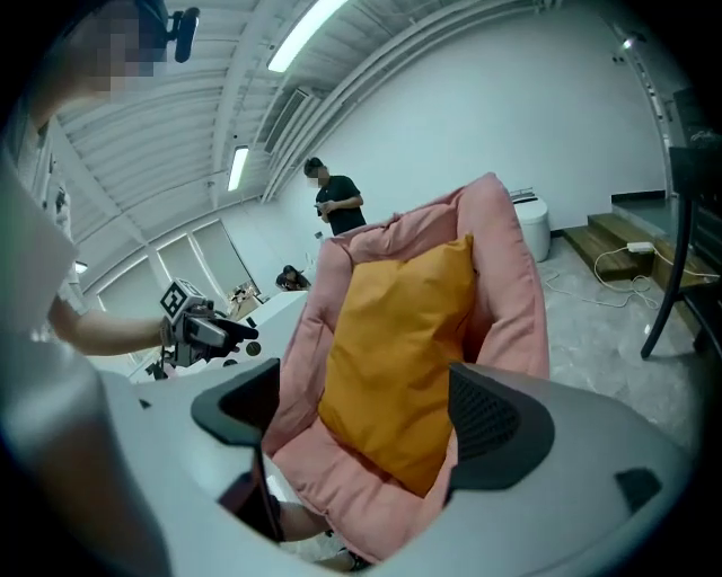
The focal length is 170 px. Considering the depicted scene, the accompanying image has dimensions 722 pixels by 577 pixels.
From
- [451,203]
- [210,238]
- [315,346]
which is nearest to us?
[451,203]

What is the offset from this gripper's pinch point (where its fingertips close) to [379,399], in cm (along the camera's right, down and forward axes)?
(4.0, 16.6, 17.2)

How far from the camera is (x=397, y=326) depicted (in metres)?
0.30

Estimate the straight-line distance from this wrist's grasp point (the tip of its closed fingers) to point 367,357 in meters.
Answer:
0.25

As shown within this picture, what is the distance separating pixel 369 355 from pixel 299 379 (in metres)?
0.26

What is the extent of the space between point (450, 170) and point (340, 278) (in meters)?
2.02

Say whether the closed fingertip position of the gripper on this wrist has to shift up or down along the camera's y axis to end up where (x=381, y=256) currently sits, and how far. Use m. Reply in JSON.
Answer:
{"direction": "up", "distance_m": 0.131}

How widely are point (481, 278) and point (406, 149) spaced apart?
233.3 centimetres

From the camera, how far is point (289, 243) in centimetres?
428.2

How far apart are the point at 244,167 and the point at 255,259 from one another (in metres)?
2.10

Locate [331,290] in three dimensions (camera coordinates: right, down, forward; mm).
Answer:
(-107, 28, 582)

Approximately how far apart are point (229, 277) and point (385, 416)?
14.536 ft

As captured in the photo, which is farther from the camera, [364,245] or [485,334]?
[364,245]

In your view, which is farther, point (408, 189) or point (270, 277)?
point (270, 277)

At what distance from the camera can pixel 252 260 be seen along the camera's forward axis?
368.5 cm

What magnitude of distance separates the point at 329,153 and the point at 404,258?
301.2 centimetres

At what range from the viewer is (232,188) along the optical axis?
245.7 cm

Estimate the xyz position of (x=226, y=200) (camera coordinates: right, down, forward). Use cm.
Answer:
(-309.7, -187.3, 305.0)

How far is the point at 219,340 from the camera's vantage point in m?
0.21

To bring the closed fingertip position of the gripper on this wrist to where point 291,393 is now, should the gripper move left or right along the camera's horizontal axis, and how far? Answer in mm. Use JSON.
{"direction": "left", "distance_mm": 189}

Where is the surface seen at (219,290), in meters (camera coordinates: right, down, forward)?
(-3.198, 0.186, 3.163)

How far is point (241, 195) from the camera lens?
326.0 cm

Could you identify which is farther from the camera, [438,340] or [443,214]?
[443,214]

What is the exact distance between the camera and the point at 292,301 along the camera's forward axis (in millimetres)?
1260

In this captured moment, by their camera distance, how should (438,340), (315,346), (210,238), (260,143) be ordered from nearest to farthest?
1. (438,340)
2. (315,346)
3. (260,143)
4. (210,238)

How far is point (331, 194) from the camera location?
1.53 metres

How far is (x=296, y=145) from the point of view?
223.9cm
